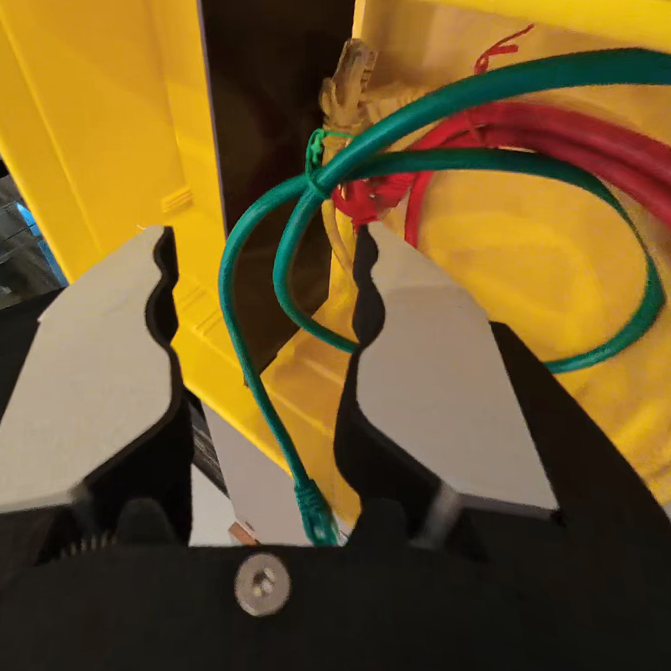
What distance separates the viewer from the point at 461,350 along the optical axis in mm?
89

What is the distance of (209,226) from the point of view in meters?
0.31

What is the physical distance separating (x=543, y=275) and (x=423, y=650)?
0.568 feet

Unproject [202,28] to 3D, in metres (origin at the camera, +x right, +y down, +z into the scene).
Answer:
(-0.034, -0.079, 0.103)

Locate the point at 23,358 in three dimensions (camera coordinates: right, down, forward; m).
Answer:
(-0.056, 0.004, 0.076)

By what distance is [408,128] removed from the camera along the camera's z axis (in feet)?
0.30

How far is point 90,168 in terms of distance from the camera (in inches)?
9.36

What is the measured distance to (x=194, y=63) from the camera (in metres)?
0.22

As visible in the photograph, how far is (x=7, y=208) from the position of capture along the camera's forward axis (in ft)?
11.65

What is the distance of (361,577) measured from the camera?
55 mm

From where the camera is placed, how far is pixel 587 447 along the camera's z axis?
0.08 m

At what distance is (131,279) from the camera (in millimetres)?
95

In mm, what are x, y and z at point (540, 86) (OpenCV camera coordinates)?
(35, -44, 80)
